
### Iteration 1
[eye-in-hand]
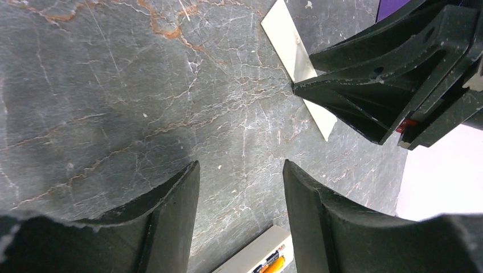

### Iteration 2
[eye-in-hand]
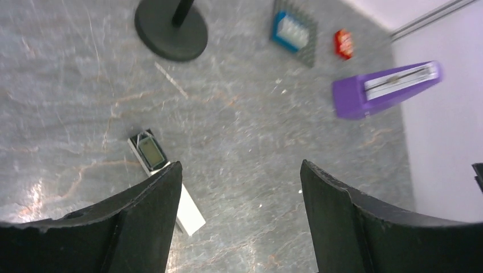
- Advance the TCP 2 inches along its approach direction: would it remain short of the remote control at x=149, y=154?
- yes
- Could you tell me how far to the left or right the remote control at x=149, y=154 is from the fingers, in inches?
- It's 4.9 inches left.
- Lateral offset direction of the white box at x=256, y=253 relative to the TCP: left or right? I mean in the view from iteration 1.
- Right for the white box at x=256, y=253.
